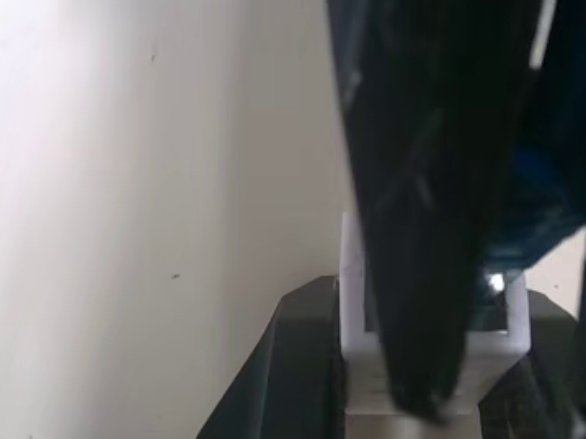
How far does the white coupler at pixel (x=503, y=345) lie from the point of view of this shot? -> That's 3 in.
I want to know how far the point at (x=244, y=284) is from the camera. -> The depth is 4 in.
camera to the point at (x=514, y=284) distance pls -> Looks like 3 in.
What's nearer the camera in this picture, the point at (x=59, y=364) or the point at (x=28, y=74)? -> That would be the point at (x=59, y=364).
